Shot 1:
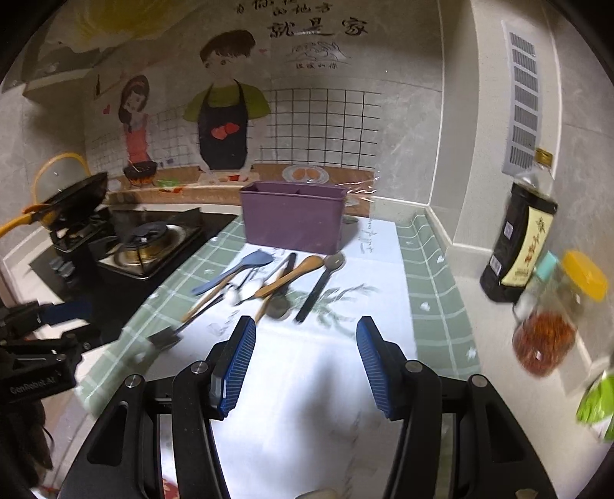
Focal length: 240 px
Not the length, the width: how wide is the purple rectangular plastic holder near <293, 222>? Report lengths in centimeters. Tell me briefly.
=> 18.2 cm wide.
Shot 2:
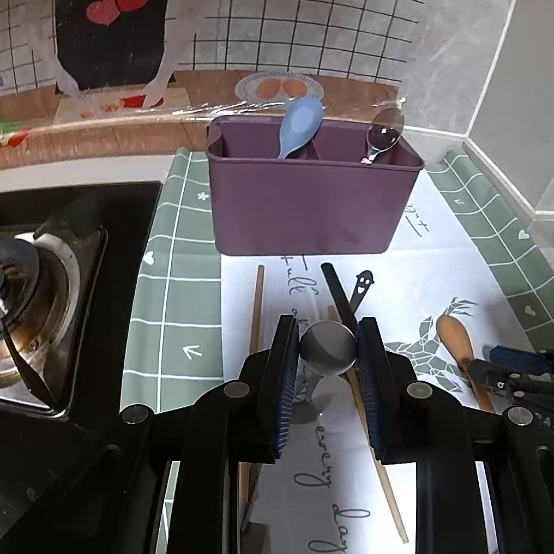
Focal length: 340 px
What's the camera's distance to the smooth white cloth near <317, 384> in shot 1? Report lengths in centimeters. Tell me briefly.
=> Close to 22.2 cm.
